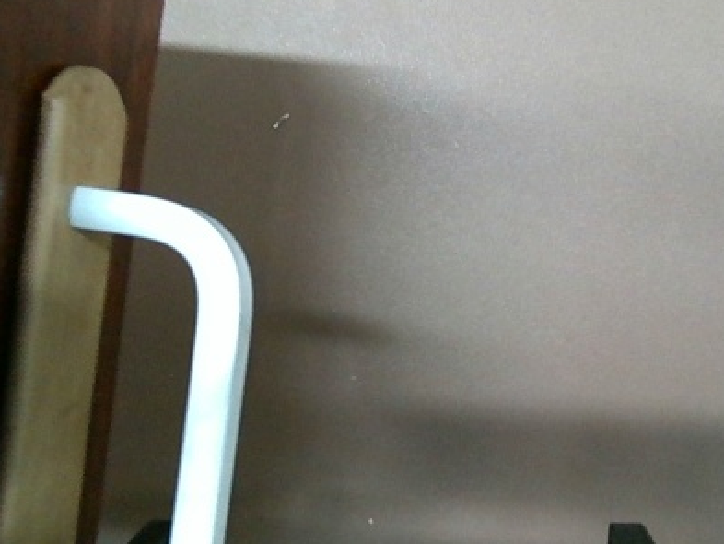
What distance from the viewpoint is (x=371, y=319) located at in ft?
0.865

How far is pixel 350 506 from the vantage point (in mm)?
266

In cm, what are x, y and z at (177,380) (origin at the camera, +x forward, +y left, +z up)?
(27.5, 6.8, -4.1)

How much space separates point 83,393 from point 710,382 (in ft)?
0.681

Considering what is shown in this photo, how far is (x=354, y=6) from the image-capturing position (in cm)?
26.2

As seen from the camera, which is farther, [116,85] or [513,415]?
[513,415]

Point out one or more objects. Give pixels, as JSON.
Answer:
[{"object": "white handle", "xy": [207, 434]}]

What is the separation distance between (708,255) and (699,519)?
9.7 centimetres

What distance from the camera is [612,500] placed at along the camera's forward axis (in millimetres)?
253

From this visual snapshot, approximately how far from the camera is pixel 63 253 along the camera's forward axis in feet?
0.436

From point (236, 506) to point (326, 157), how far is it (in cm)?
13.4

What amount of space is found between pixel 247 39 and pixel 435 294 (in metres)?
0.116

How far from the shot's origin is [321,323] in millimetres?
266

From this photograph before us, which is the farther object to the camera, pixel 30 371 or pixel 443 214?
pixel 443 214

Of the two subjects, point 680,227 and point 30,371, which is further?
point 680,227

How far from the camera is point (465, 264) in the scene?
10.16 inches

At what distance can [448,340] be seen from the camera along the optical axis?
26.0cm

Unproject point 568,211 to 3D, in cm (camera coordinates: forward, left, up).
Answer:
(25.2, -7.5, 2.2)
